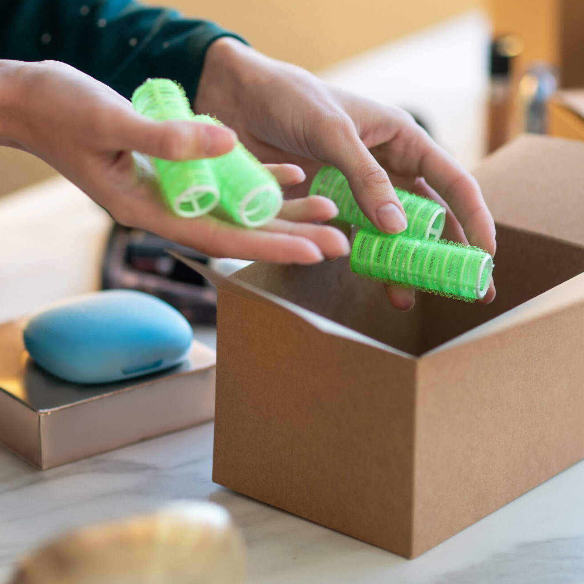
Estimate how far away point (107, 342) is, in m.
1.317
